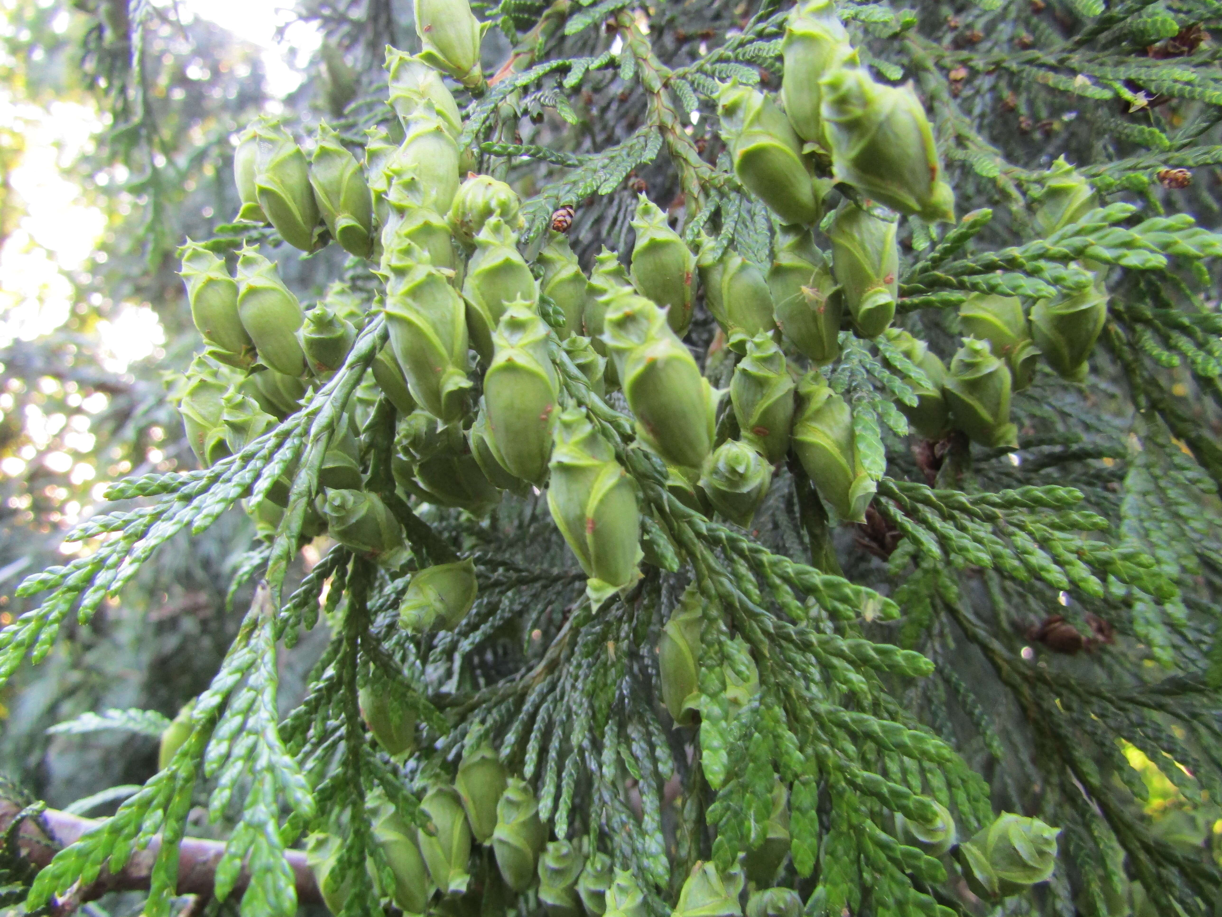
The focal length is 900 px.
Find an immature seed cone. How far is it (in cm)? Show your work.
Position in the image: (594, 506)
Endpoints: (567, 411), (616, 589)
Size in the image = sqrt((616 - 567)**2 + (589 - 411)**2) = 185 px
Actual size ~ 1.2 cm
Distance from the camera = focal length * actual size / size in the image = 900 * 1.2 / 185 = 5.8 cm
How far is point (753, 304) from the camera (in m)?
0.076
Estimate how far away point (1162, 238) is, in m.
0.072
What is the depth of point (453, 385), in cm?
6.7
